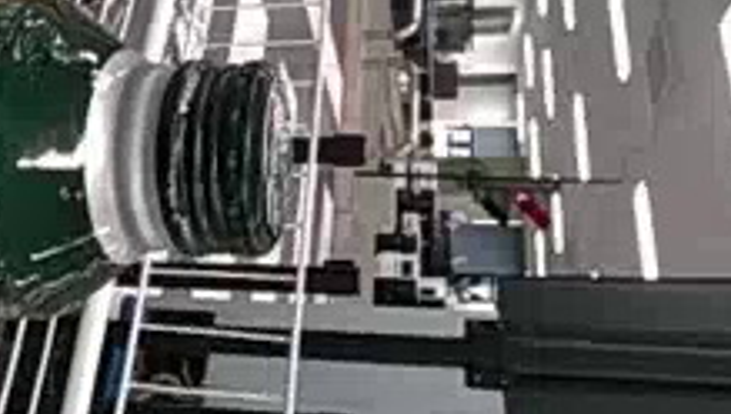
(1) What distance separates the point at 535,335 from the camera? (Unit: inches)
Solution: 48.7 in.
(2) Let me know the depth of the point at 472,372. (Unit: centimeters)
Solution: 120.9 cm.
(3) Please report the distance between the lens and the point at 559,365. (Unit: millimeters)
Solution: 1211 mm.
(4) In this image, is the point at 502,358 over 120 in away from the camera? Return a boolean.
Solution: False
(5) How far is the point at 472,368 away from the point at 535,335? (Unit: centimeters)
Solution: 11.7 cm.
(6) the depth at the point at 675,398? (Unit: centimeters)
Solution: 124.1 cm.
